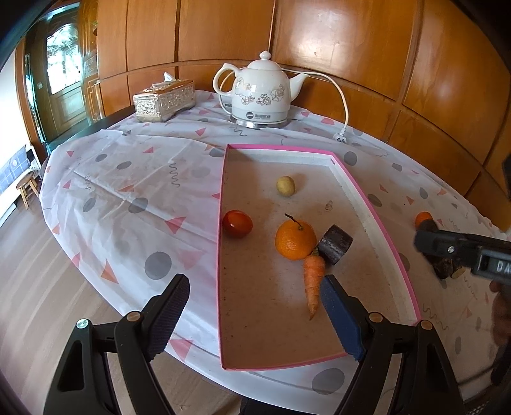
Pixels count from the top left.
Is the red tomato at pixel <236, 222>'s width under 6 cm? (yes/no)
Yes.
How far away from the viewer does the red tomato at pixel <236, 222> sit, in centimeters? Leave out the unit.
19.2
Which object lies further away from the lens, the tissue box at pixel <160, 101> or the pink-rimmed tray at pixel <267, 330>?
tissue box
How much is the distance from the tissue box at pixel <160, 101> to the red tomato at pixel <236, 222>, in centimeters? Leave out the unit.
45.4
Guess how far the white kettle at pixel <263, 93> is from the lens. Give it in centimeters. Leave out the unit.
36.7
